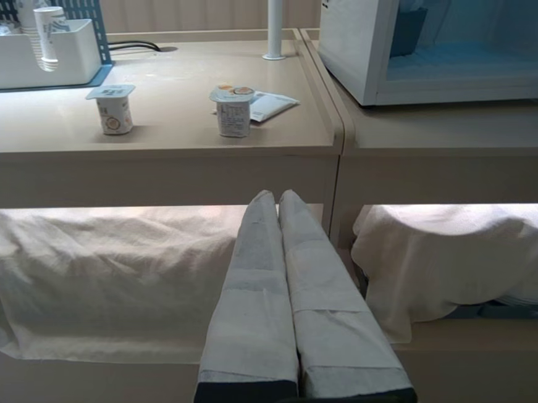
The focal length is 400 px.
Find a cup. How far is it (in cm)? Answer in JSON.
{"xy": [111, 94], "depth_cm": 59.6}
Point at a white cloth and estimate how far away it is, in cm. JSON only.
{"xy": [443, 257], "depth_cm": 83.1}
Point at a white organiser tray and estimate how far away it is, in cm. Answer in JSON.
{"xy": [4, 68], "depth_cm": 79.4}
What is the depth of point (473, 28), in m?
0.797
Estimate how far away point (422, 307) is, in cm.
88.9
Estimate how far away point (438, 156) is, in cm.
57.8
